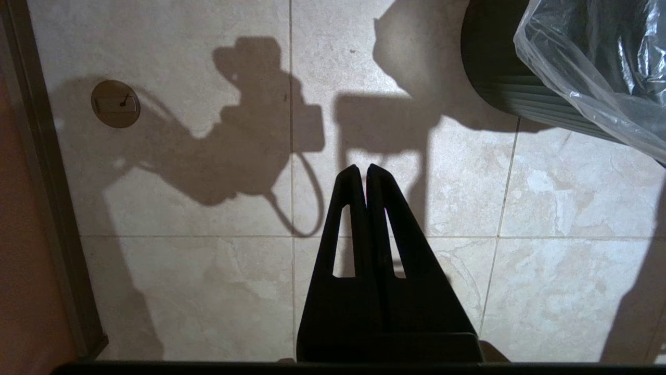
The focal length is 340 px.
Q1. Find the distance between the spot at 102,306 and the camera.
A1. About 512 mm.

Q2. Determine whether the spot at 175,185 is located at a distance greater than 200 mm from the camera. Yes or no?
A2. Yes.

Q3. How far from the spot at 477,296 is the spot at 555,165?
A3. About 227 mm.

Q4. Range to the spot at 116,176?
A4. About 455 mm.

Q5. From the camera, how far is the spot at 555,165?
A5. About 469 mm.

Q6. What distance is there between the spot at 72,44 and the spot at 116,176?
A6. About 166 mm.

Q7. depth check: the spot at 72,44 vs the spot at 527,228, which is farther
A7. The spot at 527,228.

